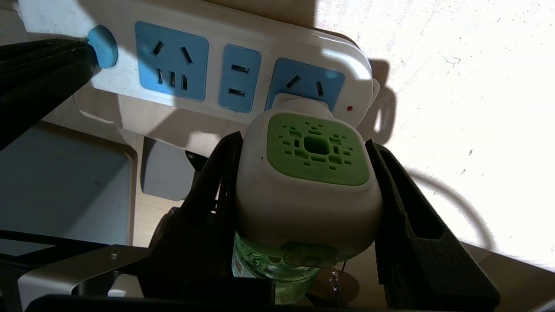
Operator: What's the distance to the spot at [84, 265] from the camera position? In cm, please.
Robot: 30.3 cm
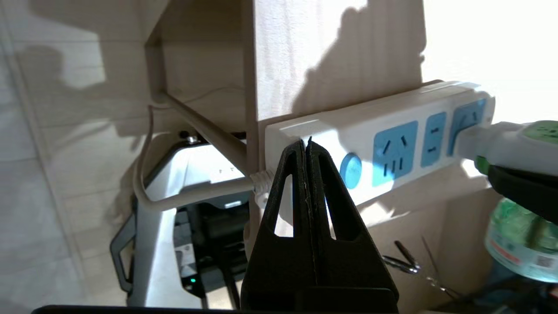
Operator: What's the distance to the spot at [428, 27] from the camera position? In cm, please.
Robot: 19.3 cm
